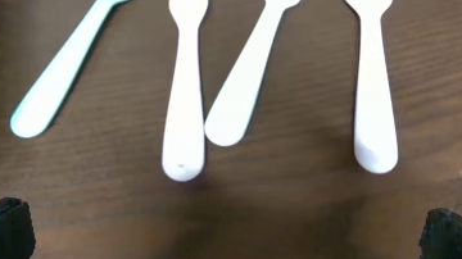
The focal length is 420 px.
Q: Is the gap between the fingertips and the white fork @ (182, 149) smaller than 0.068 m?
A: No
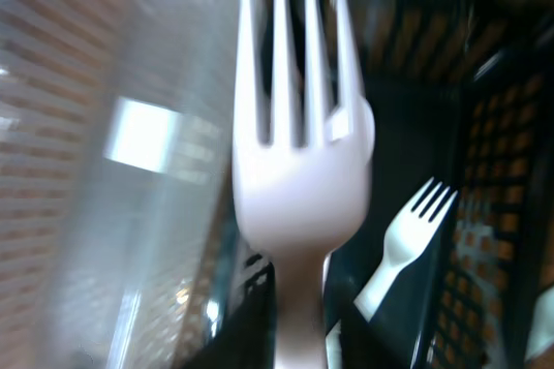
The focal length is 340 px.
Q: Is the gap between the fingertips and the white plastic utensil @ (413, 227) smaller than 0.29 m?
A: Yes
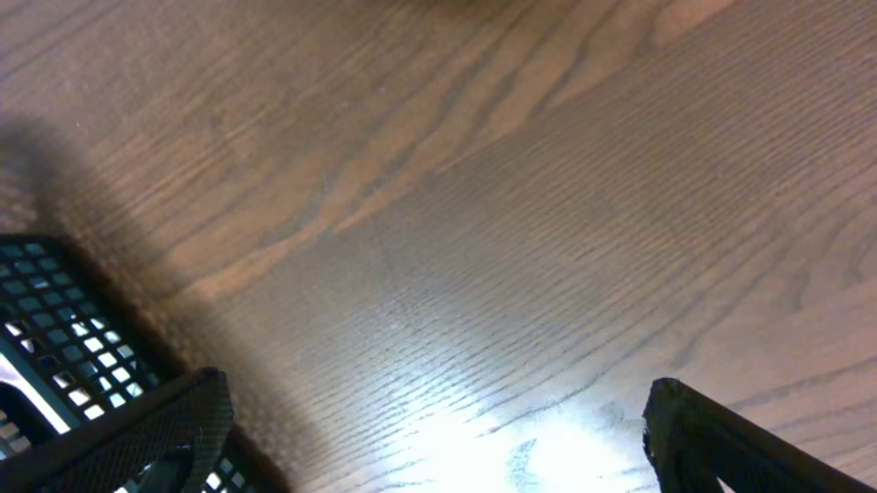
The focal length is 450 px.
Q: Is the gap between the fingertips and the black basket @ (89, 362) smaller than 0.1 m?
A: No
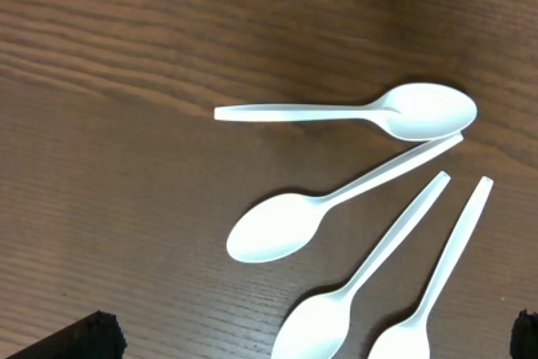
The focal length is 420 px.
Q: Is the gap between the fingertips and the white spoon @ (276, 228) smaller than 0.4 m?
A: Yes
